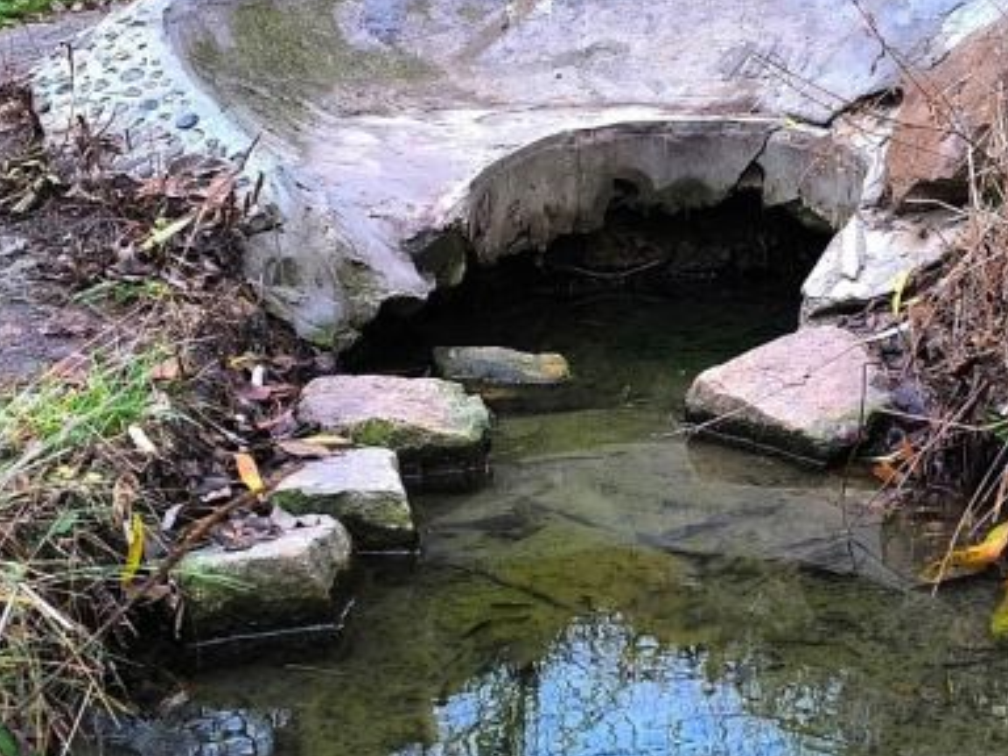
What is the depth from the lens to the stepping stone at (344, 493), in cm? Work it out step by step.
Opposite edges: (270, 498), (409, 498)
True span across the line of sight: about 35.0 cm
Apparent span = 409 - 270 = 139 px
Focal length: about 1690 px
Distance from the camera = focal length * true span / apparent span = 1690 * 35.0 / 139 = 425.5 cm
